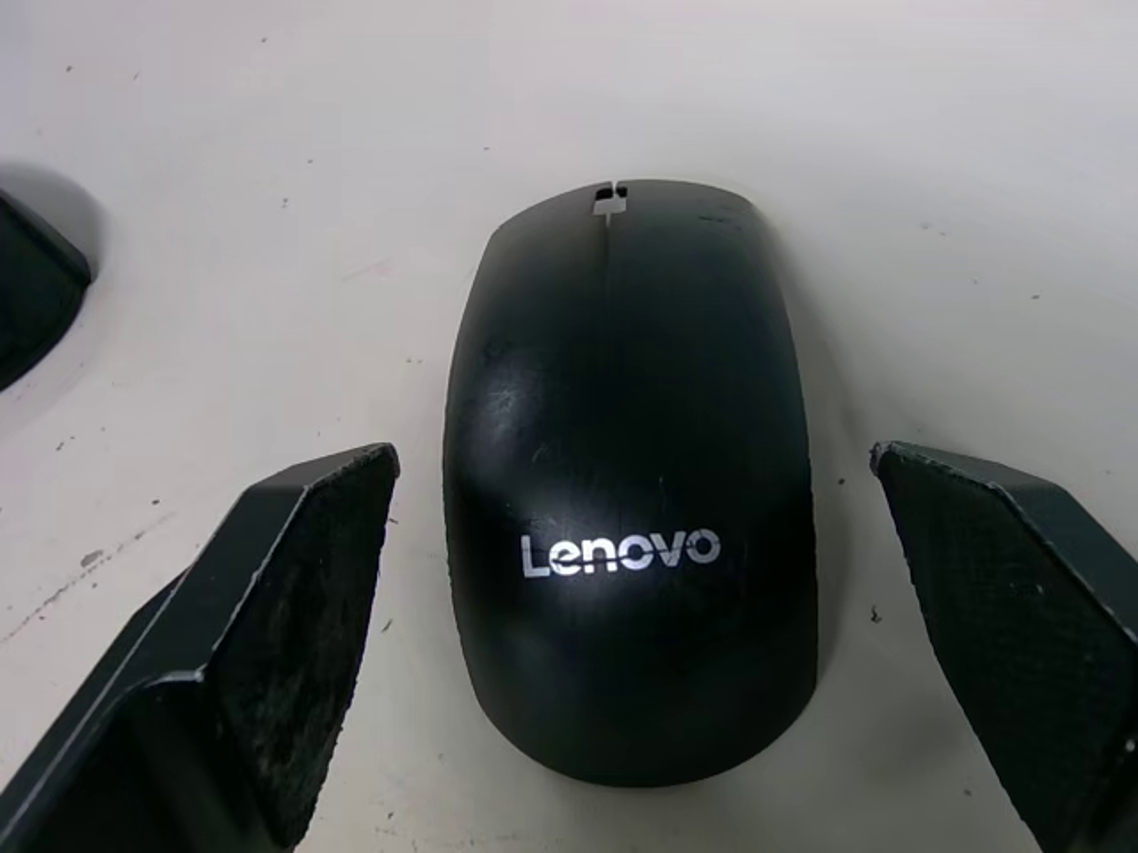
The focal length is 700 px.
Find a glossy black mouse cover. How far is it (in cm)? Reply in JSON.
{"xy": [630, 514], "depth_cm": 8.9}
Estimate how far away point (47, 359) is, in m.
0.162
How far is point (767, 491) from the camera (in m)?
0.091
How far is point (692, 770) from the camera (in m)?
0.089
